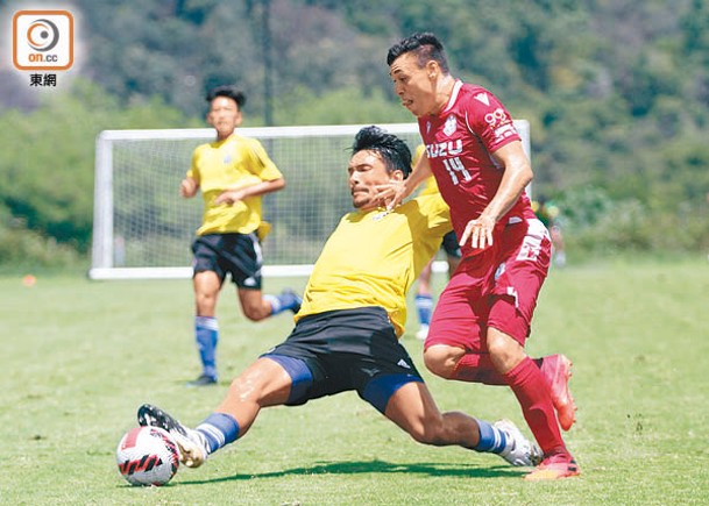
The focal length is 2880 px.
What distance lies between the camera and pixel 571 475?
13.1 metres

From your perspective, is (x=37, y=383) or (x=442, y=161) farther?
(x=37, y=383)

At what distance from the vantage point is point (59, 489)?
13.1m

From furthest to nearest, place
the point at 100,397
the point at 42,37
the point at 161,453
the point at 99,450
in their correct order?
the point at 42,37
the point at 100,397
the point at 99,450
the point at 161,453

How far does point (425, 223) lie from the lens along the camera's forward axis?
13.8 metres

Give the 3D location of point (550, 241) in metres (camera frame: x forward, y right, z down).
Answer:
(13.31, 0.90, -0.05)

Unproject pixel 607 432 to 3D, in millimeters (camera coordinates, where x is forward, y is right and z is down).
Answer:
(16469, 1444, 1025)

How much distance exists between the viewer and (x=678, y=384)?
21.1 meters

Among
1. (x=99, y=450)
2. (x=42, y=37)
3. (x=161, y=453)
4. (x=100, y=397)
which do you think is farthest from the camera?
(x=42, y=37)

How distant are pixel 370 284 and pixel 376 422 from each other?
4.34 m

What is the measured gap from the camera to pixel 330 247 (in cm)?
1396

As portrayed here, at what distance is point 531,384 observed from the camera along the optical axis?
1309 centimetres

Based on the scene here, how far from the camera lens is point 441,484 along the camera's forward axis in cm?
1285

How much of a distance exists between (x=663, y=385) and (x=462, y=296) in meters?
7.97

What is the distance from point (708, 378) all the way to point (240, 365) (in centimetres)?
516

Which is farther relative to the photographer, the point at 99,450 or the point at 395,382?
the point at 99,450

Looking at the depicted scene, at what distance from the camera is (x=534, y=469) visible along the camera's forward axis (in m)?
13.4

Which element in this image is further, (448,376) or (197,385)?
(197,385)

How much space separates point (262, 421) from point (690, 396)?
10.6ft

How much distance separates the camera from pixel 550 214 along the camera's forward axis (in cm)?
7950

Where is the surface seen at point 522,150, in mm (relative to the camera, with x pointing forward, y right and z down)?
(12852, 748, -457)

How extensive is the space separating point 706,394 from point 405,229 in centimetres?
666

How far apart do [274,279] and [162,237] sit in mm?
12841
